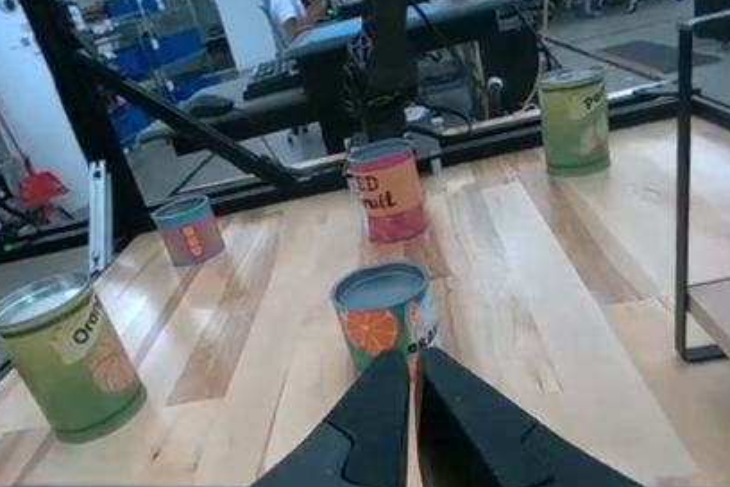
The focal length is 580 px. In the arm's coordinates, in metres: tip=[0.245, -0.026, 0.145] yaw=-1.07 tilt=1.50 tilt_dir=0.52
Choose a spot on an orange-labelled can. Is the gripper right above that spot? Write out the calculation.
Orange-labelled can: at (380, 319)
Where the gripper would land: below the image
Error right in the image ~ -0.024 m
Error up in the image ~ 0.212 m
Image right, in the arm's axes = (cos(yaw), sin(yaw)) = (cos(-1.07), sin(-1.07)) = (0.480, -0.877)
Image up, in the arm's axes = (-sin(yaw), cos(yaw)) = (0.877, 0.480)
Move = error right * image right + error up * image up = -0.024 * (0.480, -0.877) + 0.212 * (0.877, 0.480) = (0.174, 0.123) m
Target = tip + move = (0.245, -0.026) + (0.174, 0.123) = (0.419, 0.097) m
Distance to move = sqrt(0.174**2 + 0.123**2) = 0.213 m
Lined up (within 0.02 m)? 0.213 >= 0.02, so no
